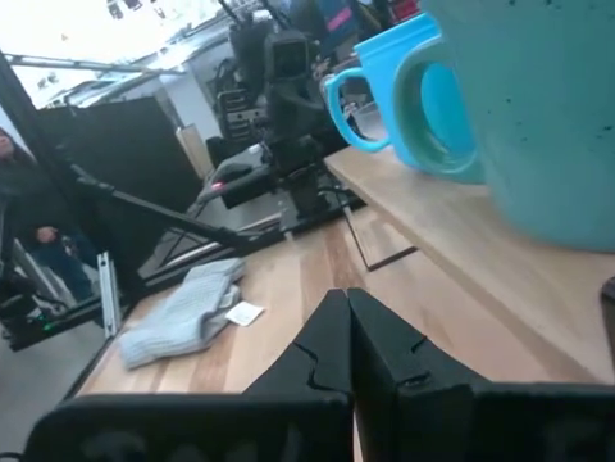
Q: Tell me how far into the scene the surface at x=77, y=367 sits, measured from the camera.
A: In camera coordinates, the surface at x=77, y=367 has a depth of 274.3 centimeters.
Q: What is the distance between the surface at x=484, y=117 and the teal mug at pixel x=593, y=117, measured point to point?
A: A string stretched from the surface at x=484, y=117 to the teal mug at pixel x=593, y=117 would measure 3.6 centimeters.
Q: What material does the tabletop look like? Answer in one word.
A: Wood
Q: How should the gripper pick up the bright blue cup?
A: Grip it gently by its handle or rim and keep it upright.
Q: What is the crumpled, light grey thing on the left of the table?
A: It is a cloth, like a towel.
